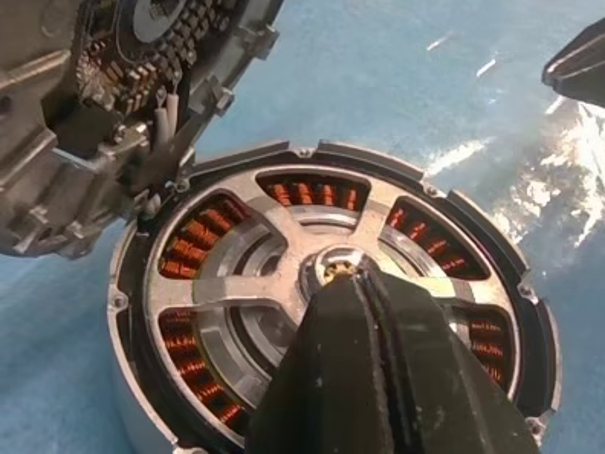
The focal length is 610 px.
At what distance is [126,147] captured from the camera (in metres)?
0.107

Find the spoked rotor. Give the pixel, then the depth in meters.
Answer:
[248, 249], 0.131 meters

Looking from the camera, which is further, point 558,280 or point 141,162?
point 558,280

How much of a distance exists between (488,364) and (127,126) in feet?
0.279

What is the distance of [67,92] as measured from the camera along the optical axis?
0.285 feet

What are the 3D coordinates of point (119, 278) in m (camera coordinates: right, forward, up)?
(-0.037, 0.122, -0.011)

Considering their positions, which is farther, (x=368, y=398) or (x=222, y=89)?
(x=222, y=89)

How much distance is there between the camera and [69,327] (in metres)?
0.142

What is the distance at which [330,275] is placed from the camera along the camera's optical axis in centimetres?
12.3

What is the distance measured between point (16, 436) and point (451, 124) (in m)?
0.187

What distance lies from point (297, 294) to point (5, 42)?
0.071 meters

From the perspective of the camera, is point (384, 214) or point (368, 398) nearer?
point (368, 398)

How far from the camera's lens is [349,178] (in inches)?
5.76

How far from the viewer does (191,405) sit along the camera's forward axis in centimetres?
10.6

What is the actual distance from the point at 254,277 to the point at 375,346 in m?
0.054

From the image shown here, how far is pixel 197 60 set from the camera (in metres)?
0.116

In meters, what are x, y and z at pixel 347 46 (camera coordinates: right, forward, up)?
(0.020, 0.262, 0.078)

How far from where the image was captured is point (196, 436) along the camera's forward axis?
10.5 cm
